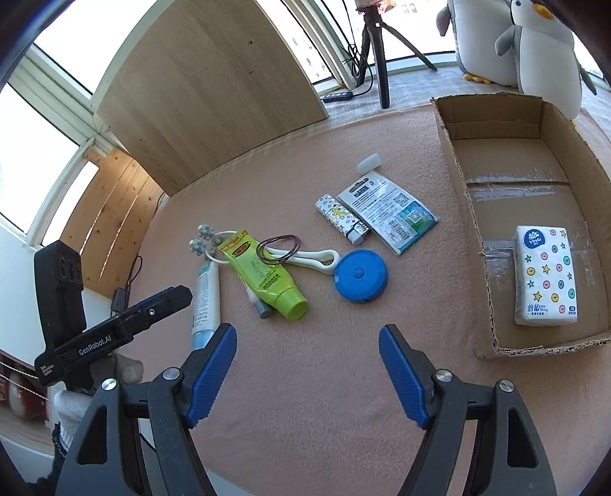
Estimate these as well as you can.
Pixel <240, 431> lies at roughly 20.5 cm from the camera.
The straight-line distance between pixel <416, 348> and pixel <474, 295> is 6.4 cm.
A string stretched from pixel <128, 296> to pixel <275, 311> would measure 52.0 cm.
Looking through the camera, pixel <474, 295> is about 15.2 cm away.
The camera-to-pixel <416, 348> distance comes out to 16.6 cm.
